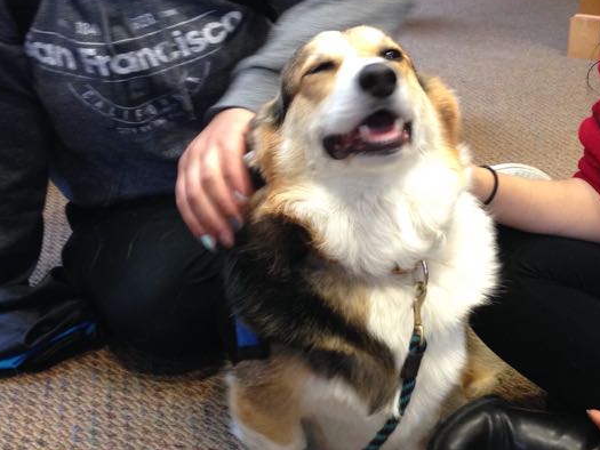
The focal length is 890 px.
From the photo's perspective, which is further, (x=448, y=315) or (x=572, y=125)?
(x=572, y=125)

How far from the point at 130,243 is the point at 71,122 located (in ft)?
0.66

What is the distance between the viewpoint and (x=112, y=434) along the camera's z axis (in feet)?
4.09

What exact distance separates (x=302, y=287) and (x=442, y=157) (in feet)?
0.73

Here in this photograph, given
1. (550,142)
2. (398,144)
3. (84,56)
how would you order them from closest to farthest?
(398,144) < (84,56) < (550,142)

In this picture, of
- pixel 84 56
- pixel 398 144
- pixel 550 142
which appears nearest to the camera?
pixel 398 144

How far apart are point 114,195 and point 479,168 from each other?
604mm

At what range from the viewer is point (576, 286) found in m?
1.12

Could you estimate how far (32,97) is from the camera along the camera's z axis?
1.37 m

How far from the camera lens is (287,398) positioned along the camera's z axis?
1.02 meters

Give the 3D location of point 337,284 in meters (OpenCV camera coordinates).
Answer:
(0.04, 0.07, 1.01)

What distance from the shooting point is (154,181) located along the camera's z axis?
4.62 feet

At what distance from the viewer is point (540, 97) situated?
2596 mm

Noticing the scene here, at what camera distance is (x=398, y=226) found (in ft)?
3.27

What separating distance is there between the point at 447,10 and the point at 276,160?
322 centimetres

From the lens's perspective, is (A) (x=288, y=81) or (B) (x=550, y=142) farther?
(B) (x=550, y=142)

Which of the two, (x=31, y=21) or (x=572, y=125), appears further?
(x=572, y=125)

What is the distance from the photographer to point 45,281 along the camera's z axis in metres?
1.46

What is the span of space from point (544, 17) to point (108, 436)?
3127mm

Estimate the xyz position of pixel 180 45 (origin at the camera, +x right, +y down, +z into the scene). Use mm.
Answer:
(-171, -258, 1275)

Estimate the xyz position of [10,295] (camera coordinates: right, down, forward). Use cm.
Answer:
(-45, 11, 143)

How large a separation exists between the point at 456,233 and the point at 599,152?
0.24m

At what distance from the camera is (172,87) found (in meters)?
1.29
